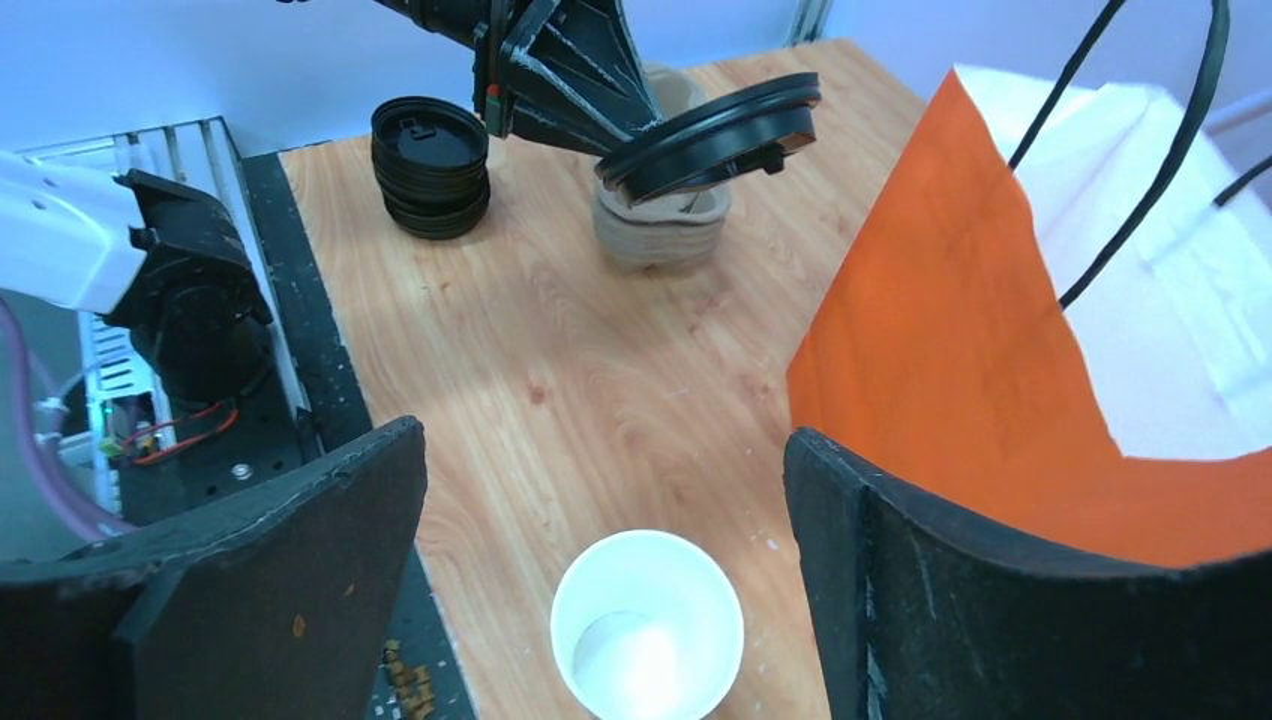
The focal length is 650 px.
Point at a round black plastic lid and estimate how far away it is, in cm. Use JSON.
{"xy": [735, 135], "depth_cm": 21.7}
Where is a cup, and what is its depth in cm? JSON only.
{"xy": [647, 623], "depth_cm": 39.6}
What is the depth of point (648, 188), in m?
0.233
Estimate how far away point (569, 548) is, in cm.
42.0
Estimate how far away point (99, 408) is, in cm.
43.8
